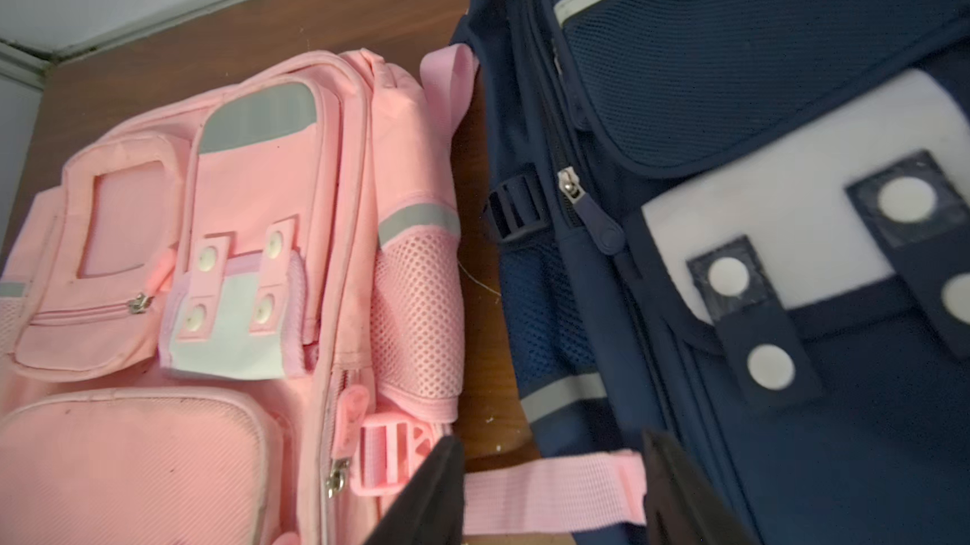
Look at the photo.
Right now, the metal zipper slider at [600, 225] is 11.3cm from the gripper tips.
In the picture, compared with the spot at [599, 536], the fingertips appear higher.
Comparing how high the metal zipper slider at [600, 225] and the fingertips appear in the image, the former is higher.
